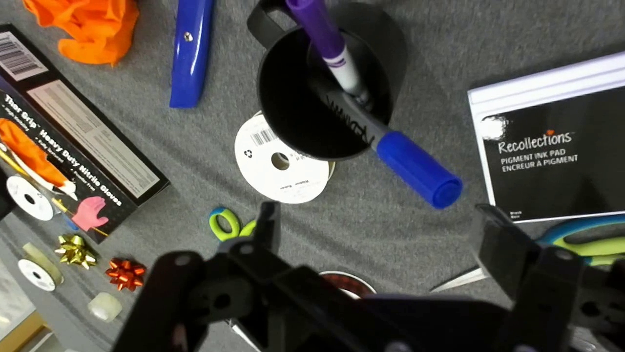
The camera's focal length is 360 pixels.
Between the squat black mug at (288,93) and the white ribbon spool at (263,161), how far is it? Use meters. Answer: 0.13 m
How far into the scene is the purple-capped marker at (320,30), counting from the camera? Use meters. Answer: 0.16 m
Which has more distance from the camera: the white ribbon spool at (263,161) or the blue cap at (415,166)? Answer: The white ribbon spool
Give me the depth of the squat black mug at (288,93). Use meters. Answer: 0.24 m
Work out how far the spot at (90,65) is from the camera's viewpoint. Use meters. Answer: 0.40 m
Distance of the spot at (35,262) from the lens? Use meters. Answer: 0.71 m
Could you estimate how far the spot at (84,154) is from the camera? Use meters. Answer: 0.40 m
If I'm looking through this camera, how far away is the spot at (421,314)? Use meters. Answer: 0.09 m
